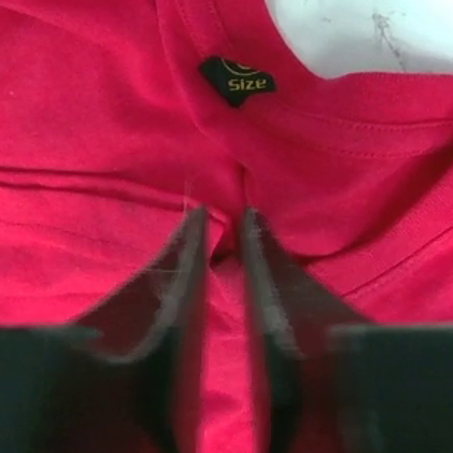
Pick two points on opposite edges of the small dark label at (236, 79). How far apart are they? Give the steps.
Actual size ≈ 1.2 cm
Edge pixels: (228, 103), (241, 66)
Size in the image = √((241 - 228)² + (103 - 66)²) = 39 px
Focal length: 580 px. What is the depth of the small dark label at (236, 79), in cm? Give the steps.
Distance = focal length × actual size / size in the image = 580 × 1.2 / 39 = 17.8 cm
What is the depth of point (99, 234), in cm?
20.4
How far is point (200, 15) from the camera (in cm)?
16.2
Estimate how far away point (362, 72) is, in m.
0.163
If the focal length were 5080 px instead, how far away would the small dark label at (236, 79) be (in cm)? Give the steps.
Distance = focal length × actual size / size in the image = 5080 × 1.2 / 39 = 156.3 cm
